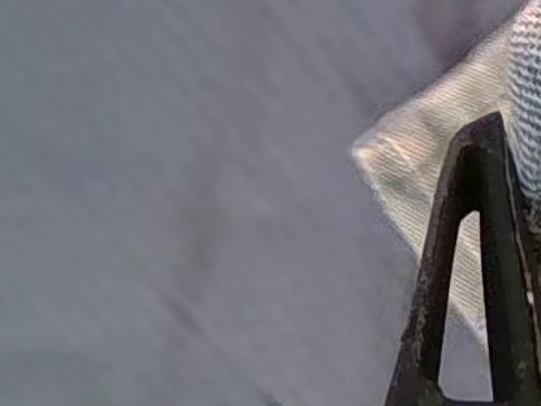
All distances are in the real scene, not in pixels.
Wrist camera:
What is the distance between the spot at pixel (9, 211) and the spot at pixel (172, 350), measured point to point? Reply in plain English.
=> I get 0.063 m.
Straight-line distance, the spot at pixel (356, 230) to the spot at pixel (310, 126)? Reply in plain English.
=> I get 0.031 m.
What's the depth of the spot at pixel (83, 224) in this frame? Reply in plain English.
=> Roughly 0.258 m from the viewpoint.
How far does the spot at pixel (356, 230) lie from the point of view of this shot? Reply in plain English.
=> It's roughly 0.229 m from the lens.
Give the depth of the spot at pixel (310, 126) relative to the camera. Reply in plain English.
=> Somewhere near 0.233 m.
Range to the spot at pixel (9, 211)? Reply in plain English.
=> Looks like 0.266 m.
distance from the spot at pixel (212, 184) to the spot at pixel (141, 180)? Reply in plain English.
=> Somewhere around 0.021 m.
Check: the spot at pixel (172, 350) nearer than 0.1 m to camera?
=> no
